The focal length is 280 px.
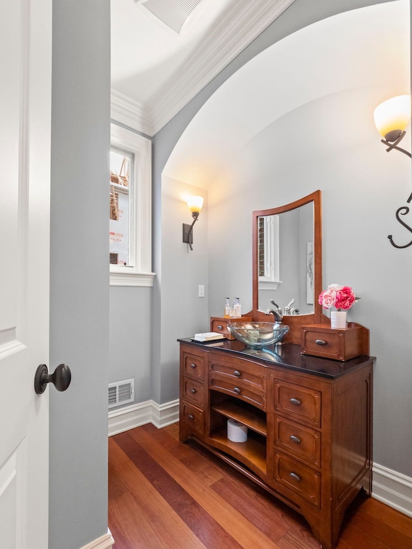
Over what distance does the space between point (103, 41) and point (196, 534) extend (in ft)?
7.44

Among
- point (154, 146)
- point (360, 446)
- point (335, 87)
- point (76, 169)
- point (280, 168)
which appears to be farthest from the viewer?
point (154, 146)

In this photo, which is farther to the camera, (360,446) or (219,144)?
(219,144)

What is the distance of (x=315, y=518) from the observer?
1284 mm

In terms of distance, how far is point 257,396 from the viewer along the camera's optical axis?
5.23ft

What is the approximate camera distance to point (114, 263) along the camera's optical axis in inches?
97.7

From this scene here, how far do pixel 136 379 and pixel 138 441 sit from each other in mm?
486

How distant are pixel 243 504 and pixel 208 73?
2776 millimetres

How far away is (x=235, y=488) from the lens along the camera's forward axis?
164 centimetres

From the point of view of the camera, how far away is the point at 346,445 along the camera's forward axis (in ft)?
4.44

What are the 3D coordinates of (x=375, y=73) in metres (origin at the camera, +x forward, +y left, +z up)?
(1.58, -0.97, 1.15)

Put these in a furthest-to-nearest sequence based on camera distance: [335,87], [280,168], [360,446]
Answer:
[280,168], [335,87], [360,446]

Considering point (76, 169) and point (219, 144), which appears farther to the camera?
point (219, 144)

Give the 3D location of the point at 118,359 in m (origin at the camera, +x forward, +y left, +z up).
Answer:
(2.36, 0.75, -0.73)

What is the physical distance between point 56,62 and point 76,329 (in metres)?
0.97

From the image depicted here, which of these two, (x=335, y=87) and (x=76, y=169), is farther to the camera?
(x=335, y=87)

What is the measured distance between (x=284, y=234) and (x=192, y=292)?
1.08m

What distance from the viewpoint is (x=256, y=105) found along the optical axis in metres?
2.07

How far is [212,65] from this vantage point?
1962mm

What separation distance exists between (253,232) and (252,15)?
1378 mm

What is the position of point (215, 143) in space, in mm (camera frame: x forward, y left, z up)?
(2436, -88, 1154)

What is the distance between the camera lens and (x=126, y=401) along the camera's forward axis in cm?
239

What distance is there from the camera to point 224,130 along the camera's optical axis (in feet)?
7.61
